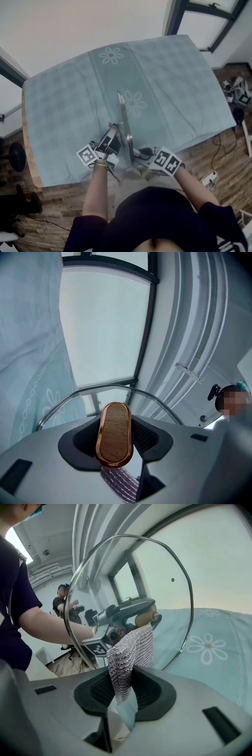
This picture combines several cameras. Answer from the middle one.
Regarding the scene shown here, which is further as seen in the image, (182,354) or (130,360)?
(130,360)

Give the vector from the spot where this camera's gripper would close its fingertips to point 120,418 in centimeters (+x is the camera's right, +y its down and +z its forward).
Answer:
(0.0, 0.0, -1.8)

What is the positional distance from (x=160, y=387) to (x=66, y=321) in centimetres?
168.8

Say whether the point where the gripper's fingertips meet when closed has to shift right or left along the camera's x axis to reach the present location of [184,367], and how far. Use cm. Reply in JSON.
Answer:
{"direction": "right", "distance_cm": 80.3}

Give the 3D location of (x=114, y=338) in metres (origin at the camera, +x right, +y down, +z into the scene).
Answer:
(-0.149, -0.516, 0.900)

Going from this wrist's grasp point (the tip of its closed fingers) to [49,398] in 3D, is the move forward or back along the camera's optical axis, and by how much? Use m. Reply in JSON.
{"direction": "forward", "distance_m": 0.043}

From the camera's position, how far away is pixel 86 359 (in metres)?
0.875

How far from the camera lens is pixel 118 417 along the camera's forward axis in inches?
3.67

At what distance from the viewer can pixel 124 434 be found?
73 mm

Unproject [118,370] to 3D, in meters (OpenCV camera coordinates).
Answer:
(-0.129, -0.131, 1.258)

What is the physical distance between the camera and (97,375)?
1104mm

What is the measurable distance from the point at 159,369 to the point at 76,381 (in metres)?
1.331

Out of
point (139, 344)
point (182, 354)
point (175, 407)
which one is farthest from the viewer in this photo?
point (175, 407)

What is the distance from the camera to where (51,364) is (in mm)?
199

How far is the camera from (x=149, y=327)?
3.219ft

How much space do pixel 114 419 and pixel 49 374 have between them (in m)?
0.274

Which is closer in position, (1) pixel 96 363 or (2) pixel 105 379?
(1) pixel 96 363

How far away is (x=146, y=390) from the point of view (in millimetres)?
1449

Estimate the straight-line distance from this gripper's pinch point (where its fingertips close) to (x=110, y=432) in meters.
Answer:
0.038

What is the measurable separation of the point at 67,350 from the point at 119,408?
624 mm

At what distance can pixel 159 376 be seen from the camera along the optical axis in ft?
4.369

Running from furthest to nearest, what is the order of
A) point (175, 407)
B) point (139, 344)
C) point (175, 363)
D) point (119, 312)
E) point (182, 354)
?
1. point (175, 407)
2. point (139, 344)
3. point (175, 363)
4. point (182, 354)
5. point (119, 312)

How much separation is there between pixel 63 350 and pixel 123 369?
1.007m

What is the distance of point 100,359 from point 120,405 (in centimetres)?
98.3

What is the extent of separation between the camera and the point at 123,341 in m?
0.991

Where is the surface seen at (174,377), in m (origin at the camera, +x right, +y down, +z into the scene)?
(0.743, -0.005, 1.057)

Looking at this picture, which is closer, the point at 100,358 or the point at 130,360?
the point at 100,358
